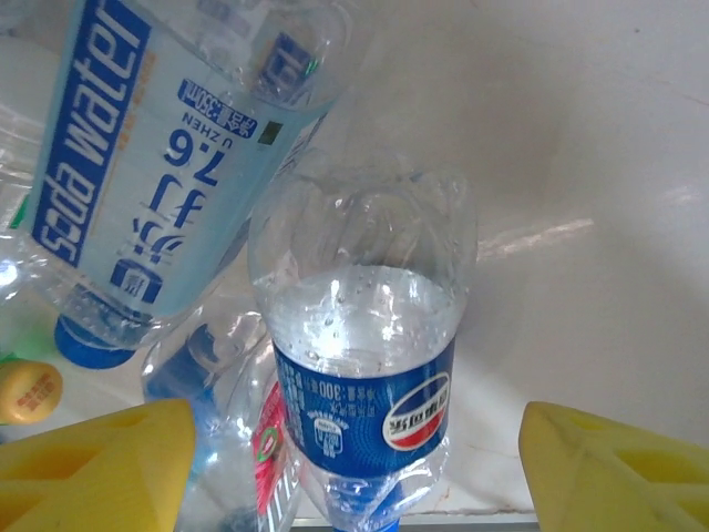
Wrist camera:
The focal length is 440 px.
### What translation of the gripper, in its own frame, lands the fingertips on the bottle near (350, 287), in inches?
left: 0.1in; up: 0.7in; forward: 1.0in

